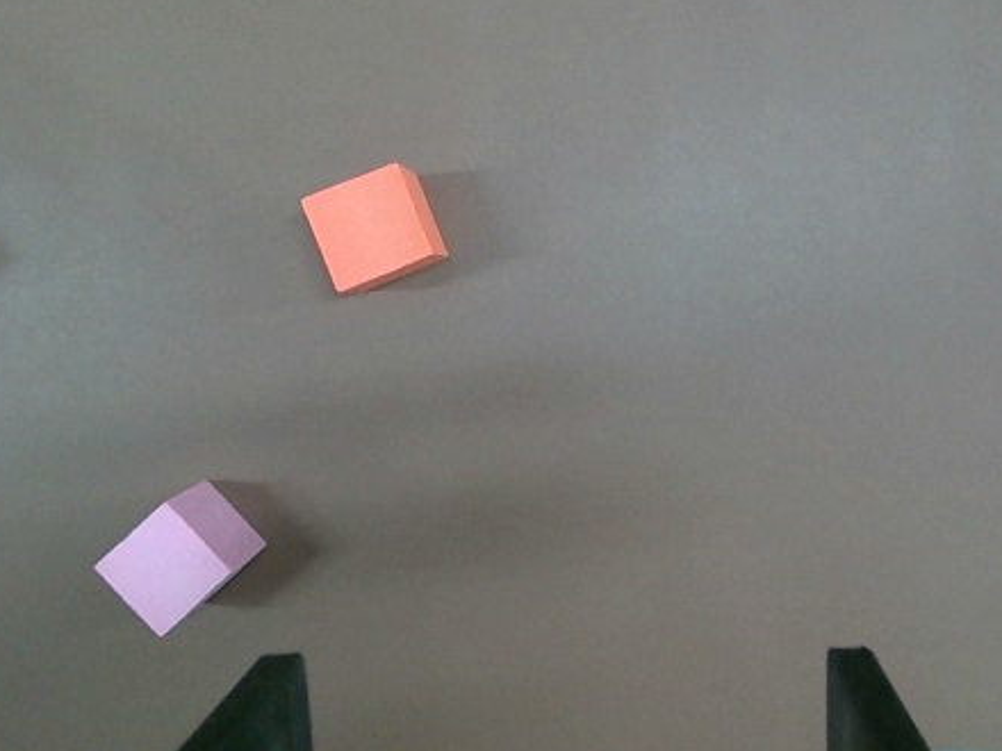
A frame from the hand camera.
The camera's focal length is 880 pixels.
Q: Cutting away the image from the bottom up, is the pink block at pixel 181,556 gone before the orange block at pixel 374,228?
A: yes
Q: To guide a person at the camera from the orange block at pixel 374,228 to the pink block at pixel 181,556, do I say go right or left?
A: left
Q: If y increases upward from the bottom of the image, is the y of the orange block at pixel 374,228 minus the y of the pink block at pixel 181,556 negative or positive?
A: positive
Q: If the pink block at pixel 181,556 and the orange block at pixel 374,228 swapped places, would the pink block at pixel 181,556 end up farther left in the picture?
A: no
